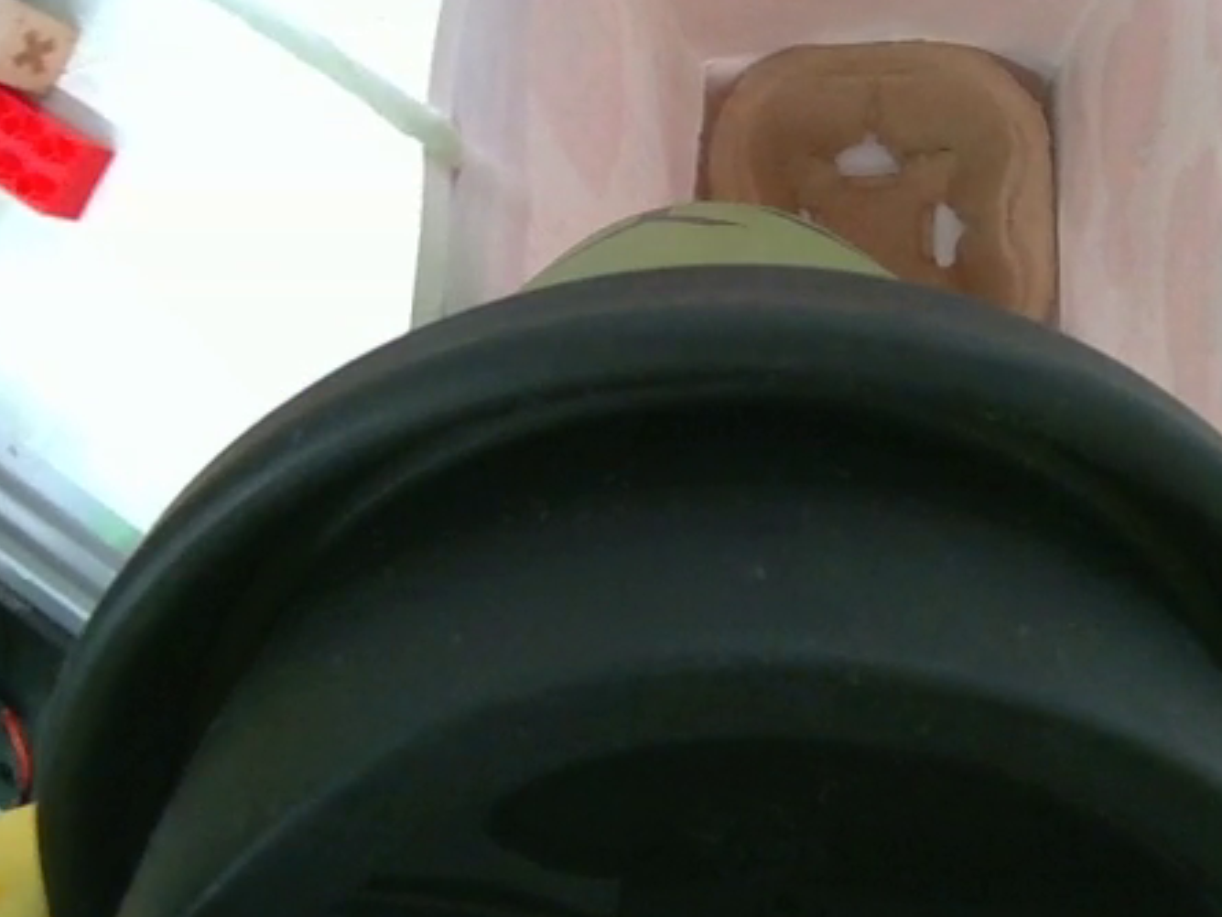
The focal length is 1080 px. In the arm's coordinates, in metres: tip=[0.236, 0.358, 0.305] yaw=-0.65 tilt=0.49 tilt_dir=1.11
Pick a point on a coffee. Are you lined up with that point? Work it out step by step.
Coffee: at (720, 624)
Spot straight below the gripper: (801, 527)
Error right in the image ≈ 0.004 m
Error up in the image ≈ 0.024 m (as if seen from straight overhead; perspective puts the point's pixel below the landing spot)
Image right, in the arm's axes = (cos(yaw), sin(yaw)) = (cos(-0.65), sin(-0.65)) = (0.796, -0.605)
Image up, in the arm's axes = (-sin(yaw), cos(yaw)) = (0.605, 0.796)
Move = error right × image right + error up × image up = 0.004 × (0.796, -0.605) + 0.024 × (0.605, 0.796) = (0.018, 0.017) m
Target = tip + move = (0.236, 0.358) + (0.018, 0.017) = (0.254, 0.375) m
Distance to move = √(0.018² + 0.017²) = 0.025 m
Lined up (within 0.02 m)? 0.025 ≥ 0.02, so no
